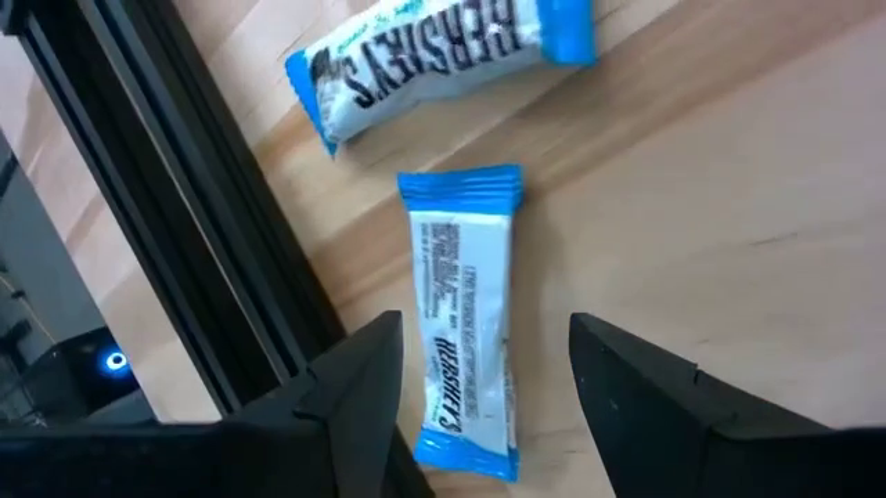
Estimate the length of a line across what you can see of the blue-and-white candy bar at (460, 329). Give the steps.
Actual size: about 9.4 cm
Edge pixels: (460, 170), (460, 471)
Apparent size = 471 - 170 = 301 px
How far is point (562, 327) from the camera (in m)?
0.126
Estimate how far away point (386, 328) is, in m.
0.094
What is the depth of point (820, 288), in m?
0.095
